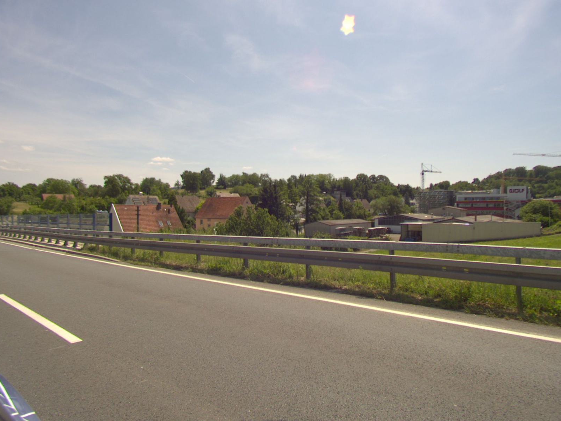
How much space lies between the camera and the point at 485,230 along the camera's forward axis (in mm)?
68795

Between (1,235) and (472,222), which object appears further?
(472,222)

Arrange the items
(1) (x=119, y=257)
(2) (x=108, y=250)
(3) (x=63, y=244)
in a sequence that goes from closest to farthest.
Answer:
1. (1) (x=119, y=257)
2. (2) (x=108, y=250)
3. (3) (x=63, y=244)

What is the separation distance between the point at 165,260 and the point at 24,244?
14.1 meters

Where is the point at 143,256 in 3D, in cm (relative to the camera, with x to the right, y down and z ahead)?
(-475, 156, 1210)

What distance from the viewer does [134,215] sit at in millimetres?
72889

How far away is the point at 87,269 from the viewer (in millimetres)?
10304

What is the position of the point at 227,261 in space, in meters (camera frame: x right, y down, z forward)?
(-1.48, 1.39, 9.69)

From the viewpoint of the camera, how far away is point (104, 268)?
10.7 meters

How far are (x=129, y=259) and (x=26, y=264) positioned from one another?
3.20 meters

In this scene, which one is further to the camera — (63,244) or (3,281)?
(63,244)

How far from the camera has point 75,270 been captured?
1030cm

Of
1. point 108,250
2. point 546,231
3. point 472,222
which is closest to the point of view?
point 108,250

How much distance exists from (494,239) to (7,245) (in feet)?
242

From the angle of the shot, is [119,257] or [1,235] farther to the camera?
[1,235]

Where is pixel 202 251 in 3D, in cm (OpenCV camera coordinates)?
(-219, 111, 978)

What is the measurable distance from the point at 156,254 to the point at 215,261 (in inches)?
131

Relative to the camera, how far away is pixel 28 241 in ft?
69.3

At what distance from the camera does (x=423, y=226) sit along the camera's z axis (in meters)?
75.8

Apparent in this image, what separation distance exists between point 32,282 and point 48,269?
7.82 feet

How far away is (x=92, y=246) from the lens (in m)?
15.3

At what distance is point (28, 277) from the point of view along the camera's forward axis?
8936mm

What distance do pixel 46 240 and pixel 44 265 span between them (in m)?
11.8
